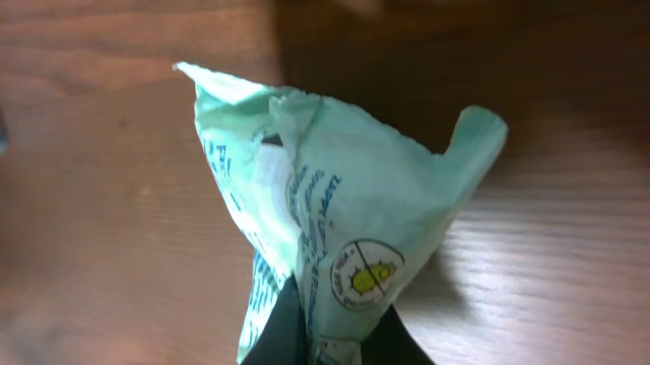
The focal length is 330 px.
Input: Next, the distance between the point at (377, 256) and the point at (134, 348). Measure in inches.
Output: 10.1 inches
Input: From the camera, how far is the point at (134, 348) in inches?
Output: 9.4 inches
Input: Range to the point at (194, 56) in inches?
Output: 5.1 inches
Input: how far behind the point at (396, 115), depth-wise, is the point at (108, 84) in inches?
Output: 2.0 inches
Input: is the camera less than 3 inches away from the point at (111, 136)
Output: no
Input: Distance of the point at (583, 291) from camera < 2 inches?
Output: no
Input: Report the depth value at the point at (377, 256). Measure in inches.
Output: 2.4 inches
